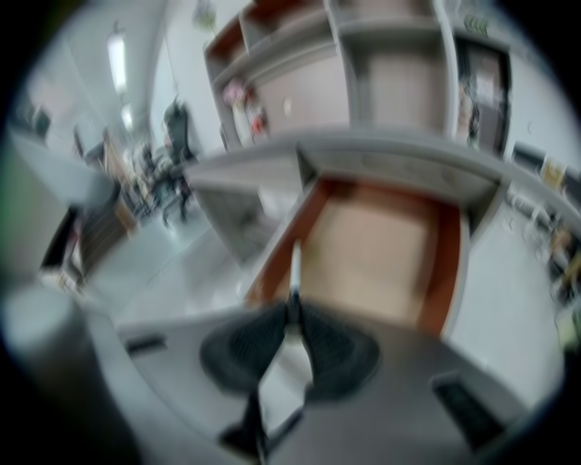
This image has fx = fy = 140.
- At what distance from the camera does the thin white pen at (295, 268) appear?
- 5.5in
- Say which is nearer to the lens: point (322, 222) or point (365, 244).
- Point (365, 244)
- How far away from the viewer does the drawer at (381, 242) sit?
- 6.2in
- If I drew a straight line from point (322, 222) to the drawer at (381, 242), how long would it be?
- 3.5in
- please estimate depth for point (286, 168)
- 6.5in
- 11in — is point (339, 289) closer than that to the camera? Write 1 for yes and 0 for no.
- 1
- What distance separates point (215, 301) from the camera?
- 31.4in
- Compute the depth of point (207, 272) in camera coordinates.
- 35.1in
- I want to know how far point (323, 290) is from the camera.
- 6.5in
